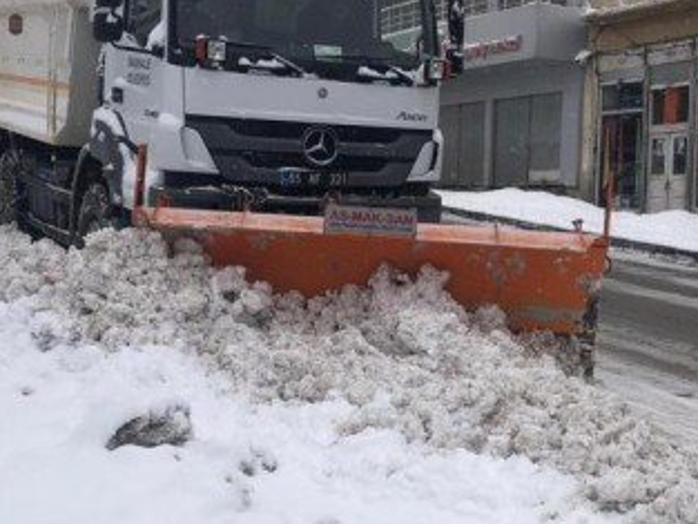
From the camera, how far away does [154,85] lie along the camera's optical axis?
8.91 metres

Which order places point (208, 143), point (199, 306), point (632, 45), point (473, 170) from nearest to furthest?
point (199, 306), point (208, 143), point (632, 45), point (473, 170)

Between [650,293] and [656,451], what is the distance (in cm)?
884

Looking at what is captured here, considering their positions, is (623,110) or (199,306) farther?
(623,110)

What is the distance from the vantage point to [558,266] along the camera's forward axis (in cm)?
744

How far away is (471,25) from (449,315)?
2412 centimetres

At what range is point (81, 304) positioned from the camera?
280 inches

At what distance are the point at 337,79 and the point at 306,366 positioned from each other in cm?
332

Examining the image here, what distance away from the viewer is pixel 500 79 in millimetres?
30882

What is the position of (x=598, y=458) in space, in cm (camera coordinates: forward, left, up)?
(493, -107, -84)

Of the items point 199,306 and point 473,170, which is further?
point 473,170

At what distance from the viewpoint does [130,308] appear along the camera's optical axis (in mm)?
6896

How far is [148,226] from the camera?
7.27m

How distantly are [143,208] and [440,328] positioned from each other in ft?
6.62

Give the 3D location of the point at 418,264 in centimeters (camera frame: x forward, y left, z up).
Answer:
(752, -45, -1)

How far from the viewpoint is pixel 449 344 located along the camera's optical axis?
657 cm

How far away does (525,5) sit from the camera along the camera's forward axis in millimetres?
27842

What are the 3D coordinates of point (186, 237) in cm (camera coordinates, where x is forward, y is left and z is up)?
(731, 99, 15)

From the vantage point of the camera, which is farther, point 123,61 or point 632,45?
point 632,45

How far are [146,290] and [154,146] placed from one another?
204 centimetres

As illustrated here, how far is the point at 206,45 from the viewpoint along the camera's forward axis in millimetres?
8612

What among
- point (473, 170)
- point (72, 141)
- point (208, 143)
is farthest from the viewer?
point (473, 170)

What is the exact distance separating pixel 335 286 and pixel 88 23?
4923 millimetres
